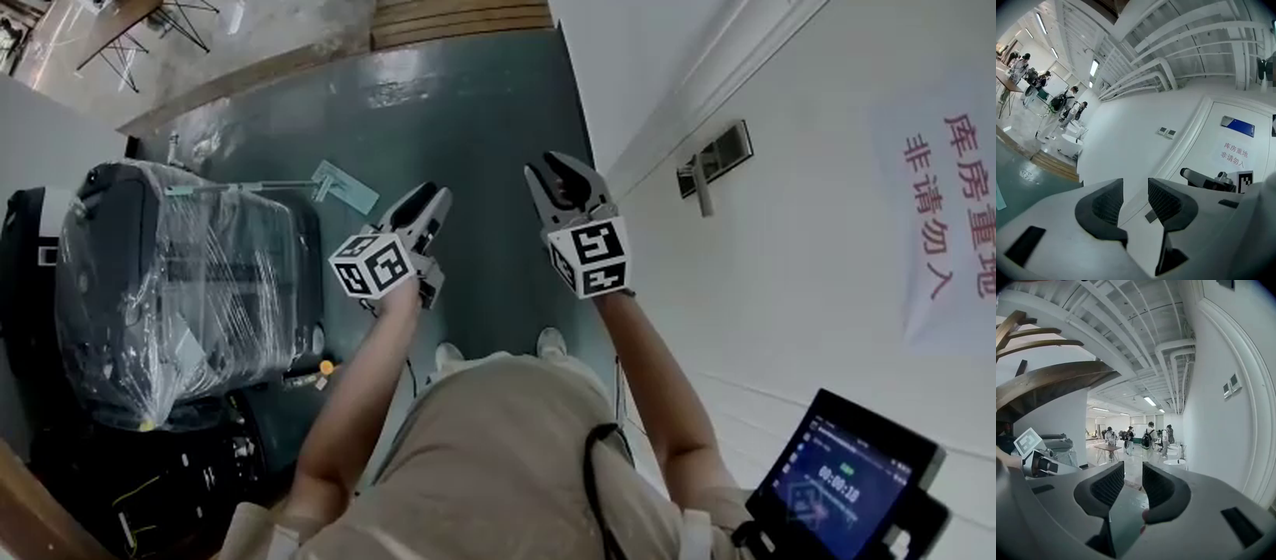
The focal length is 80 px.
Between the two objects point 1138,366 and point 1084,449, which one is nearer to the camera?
point 1138,366

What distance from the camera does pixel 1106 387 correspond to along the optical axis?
2.121 m

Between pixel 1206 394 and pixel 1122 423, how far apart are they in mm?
4045

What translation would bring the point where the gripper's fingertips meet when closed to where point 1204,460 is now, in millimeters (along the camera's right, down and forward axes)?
(885, 456, 712)

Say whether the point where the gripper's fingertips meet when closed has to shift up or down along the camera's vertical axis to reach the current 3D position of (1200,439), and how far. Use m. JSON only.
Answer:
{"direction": "down", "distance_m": 0.252}

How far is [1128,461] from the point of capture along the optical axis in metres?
3.310

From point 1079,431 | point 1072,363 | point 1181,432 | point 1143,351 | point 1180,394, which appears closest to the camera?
point 1072,363

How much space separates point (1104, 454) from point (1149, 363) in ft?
12.282

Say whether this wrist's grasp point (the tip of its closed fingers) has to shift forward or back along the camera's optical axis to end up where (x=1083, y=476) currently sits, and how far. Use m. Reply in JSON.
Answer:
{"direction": "back", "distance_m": 0.049}

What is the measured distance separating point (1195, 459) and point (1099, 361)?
8.043 feet

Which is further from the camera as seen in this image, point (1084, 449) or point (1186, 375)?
point (1084, 449)

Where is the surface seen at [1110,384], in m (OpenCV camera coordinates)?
(-0.646, -0.924, 1.969)

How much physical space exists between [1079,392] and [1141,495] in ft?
9.628

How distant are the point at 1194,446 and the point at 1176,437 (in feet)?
11.193

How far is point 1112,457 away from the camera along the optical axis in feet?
10.802

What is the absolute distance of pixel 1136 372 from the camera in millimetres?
1609

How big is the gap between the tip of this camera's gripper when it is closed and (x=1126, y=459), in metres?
3.905

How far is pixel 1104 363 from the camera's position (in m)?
1.223

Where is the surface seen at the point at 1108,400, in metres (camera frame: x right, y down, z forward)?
(-1.194, -0.873, 3.420)

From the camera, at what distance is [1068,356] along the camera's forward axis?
1.497 m

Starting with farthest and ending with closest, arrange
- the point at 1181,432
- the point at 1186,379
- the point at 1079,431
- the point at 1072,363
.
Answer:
the point at 1181,432 > the point at 1079,431 > the point at 1186,379 > the point at 1072,363

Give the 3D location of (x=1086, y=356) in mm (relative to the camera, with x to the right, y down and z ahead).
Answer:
(-1572, -2058, 2036)

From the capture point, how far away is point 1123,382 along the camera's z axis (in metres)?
1.914

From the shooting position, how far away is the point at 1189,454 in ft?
7.244

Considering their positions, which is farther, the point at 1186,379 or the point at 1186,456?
the point at 1186,456

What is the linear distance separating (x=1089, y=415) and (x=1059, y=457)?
390.3 centimetres

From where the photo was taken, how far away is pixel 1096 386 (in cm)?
205.3
